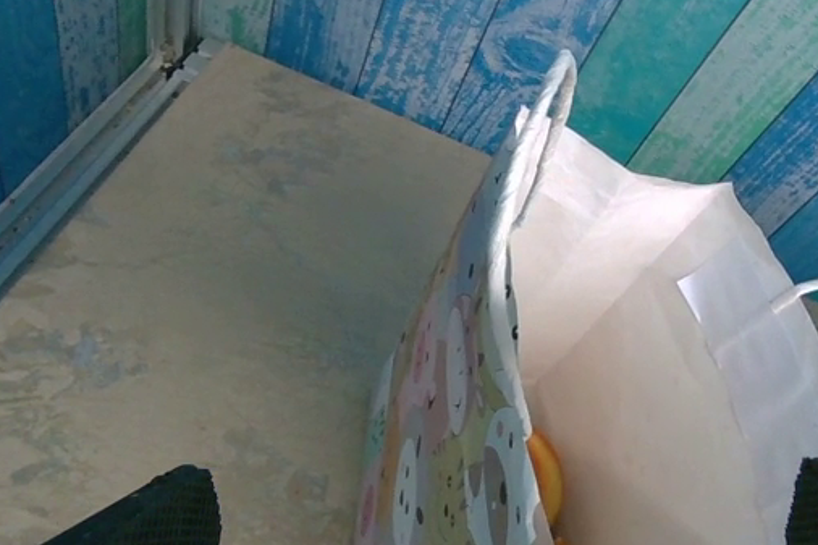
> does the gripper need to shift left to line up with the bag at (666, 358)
no
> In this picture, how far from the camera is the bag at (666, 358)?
12.8 inches
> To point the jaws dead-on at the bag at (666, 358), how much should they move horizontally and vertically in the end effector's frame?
right 3.3 inches, down 4.4 inches
